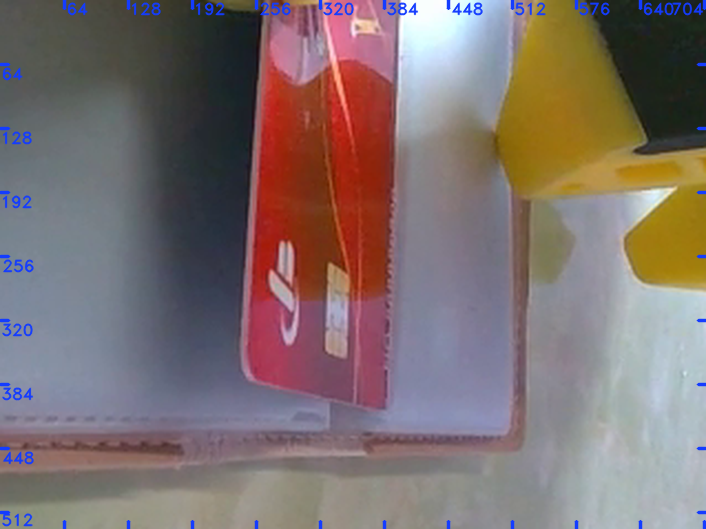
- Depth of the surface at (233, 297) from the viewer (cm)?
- about 10.6 centimeters
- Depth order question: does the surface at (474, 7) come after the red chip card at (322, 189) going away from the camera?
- yes
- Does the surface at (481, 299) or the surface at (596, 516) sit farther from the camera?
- the surface at (596, 516)
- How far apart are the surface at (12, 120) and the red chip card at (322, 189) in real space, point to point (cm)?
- about 3.7 centimeters
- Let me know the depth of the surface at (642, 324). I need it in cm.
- about 30.1 centimeters
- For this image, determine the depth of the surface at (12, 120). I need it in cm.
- about 7.9 centimeters
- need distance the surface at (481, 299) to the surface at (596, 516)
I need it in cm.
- about 12.9 centimeters
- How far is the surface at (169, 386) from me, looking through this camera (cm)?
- about 9.6 centimeters
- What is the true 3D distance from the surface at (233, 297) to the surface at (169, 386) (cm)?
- about 1.5 centimeters
